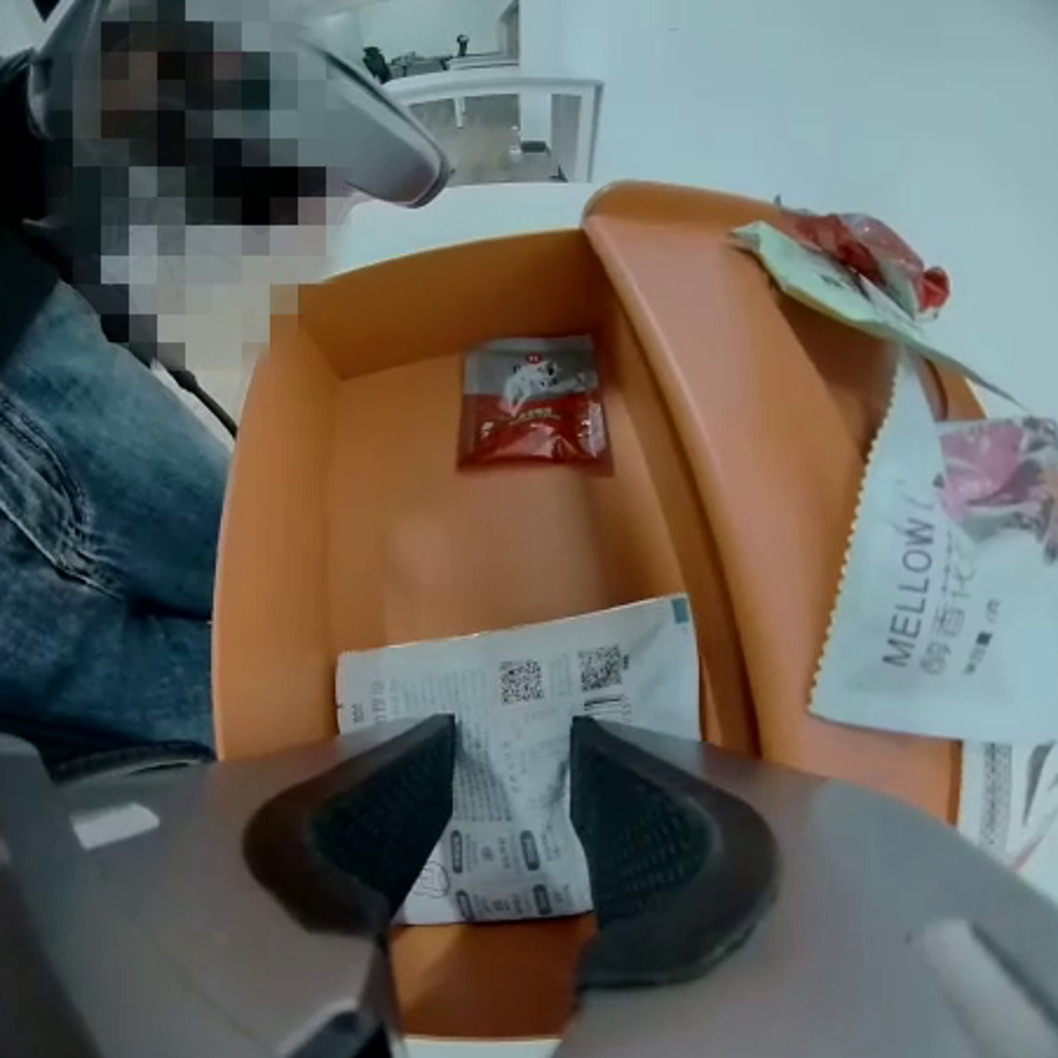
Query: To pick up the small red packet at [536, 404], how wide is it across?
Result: approx. 2.3 inches
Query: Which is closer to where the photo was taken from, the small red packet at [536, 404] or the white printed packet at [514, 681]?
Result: the white printed packet
